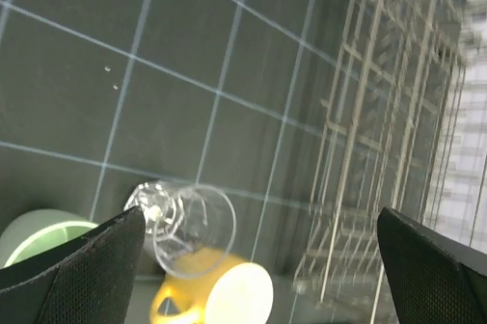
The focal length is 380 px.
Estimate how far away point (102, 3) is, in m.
0.343
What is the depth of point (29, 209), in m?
0.323
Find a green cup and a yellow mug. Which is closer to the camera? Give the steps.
Green cup: at (41, 229), depth ≈ 23.8 cm
Yellow mug: at (226, 302), depth ≈ 34.5 cm
Compare the depths: 23.8 < 34.5
Answer: green cup
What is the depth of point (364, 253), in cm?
65.6
